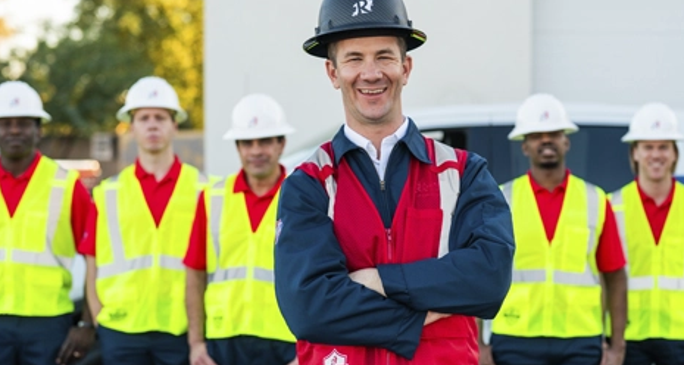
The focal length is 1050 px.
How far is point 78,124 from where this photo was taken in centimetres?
3268

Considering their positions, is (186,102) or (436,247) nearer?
(436,247)

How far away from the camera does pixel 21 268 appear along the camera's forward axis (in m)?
5.43

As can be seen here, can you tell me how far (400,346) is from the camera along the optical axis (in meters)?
2.95

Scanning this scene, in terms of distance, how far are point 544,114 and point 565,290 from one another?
0.88m

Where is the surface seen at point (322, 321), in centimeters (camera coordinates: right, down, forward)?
(-5, 39, 295)

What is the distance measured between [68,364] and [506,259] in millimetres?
3119

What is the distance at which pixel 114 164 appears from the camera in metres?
31.5

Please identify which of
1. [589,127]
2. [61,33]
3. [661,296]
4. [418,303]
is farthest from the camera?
[61,33]

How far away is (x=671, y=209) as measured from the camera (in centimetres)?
540

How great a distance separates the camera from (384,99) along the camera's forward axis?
3080mm

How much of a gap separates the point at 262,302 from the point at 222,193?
58 cm

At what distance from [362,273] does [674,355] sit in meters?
2.90

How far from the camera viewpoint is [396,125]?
3.16m

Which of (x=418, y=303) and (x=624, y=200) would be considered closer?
(x=418, y=303)

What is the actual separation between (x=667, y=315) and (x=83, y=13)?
38362 millimetres

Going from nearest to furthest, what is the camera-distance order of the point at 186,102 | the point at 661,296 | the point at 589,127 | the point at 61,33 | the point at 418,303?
the point at 418,303 < the point at 661,296 < the point at 589,127 < the point at 61,33 < the point at 186,102

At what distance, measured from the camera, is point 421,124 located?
6.36 meters

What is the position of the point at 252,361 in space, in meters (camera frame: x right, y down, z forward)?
(-0.44, 0.87, 5.16)

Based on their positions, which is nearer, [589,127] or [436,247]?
[436,247]

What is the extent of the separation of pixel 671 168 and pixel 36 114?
11.1 feet

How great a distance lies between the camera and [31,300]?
17.7 feet

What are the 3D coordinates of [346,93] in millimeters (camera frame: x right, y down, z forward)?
(13, -263, 3107)
